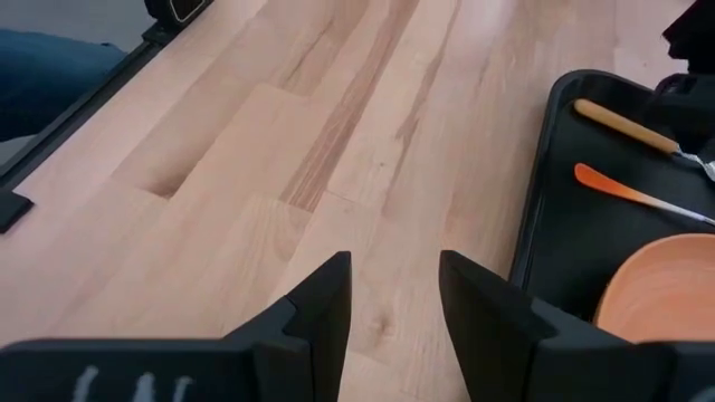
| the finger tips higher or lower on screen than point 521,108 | lower |
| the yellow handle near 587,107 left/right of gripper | right |
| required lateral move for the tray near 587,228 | right |
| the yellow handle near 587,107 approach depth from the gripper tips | 262 mm |
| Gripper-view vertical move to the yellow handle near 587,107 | up |
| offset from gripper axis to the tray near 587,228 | 169 mm to the right, 63 mm down |
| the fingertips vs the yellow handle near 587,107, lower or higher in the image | lower |
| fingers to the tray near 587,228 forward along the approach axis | 166 mm |
